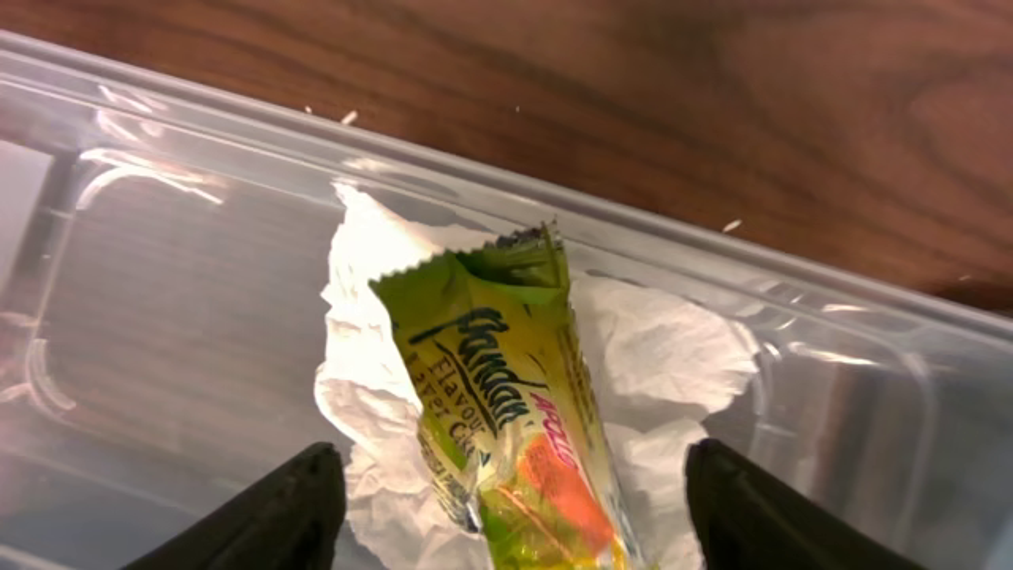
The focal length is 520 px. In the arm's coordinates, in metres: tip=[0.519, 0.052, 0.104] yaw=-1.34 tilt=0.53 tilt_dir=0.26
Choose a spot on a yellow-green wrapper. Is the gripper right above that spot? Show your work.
Yellow-green wrapper: pixel (512, 434)
Spot straight below the gripper: (509, 419)
Gap right in the image ≈ 0.001 m
Gap up in the image ≈ -0.004 m
Image right, in the arm's axes = (cos(yaw), sin(yaw)) = (cos(-1.34), sin(-1.34)) = (0.229, -0.973)
Image up, in the arm's axes = (-sin(yaw), cos(yaw)) = (0.973, 0.229)
Move = gap right × image right + gap up × image up = 0.001 × (0.229, -0.973) + (-0.004) × (0.973, 0.229) = (-0.004, -0.002) m
New position = tip + move = (0.519, 0.052) + (-0.004, -0.002) = (0.515, 0.050) m
Length of the move = √((-0.004)² + (-0.002)²) = 0.004 m
Lined up (within 0.02 m)? 0.004 < 0.02, so yes
